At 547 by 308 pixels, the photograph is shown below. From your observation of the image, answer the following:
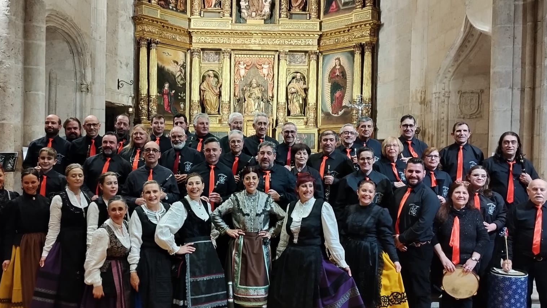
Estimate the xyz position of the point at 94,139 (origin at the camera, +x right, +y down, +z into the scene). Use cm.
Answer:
(-216, -17, 596)

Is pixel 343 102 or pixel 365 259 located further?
pixel 343 102

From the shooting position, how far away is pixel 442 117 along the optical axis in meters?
9.90

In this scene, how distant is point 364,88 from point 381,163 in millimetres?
7745

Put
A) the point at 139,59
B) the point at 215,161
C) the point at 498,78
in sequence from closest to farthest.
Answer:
the point at 215,161 → the point at 498,78 → the point at 139,59

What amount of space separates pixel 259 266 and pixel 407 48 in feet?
29.2

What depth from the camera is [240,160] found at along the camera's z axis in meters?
5.56

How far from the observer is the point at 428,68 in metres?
10.8

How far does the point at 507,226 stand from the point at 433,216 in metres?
0.75

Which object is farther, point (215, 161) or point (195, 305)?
point (215, 161)

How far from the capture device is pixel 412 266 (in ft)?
15.1

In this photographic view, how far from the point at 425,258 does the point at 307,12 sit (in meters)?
10.4

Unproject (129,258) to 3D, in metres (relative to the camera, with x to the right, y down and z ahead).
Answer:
(-1.16, 0.85, 3.96)

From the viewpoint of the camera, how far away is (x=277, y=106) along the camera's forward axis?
1348cm

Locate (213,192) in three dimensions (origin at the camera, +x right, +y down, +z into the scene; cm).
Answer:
(-61, 39, 499)

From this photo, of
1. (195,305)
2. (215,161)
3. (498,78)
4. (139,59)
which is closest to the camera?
(195,305)

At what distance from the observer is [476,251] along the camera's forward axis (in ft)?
15.0

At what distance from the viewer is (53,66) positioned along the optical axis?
9577mm

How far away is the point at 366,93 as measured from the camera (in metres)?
12.9

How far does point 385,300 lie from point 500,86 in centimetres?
412

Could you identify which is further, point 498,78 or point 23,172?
point 498,78

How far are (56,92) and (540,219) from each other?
27.8ft

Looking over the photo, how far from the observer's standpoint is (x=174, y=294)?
4.11 m
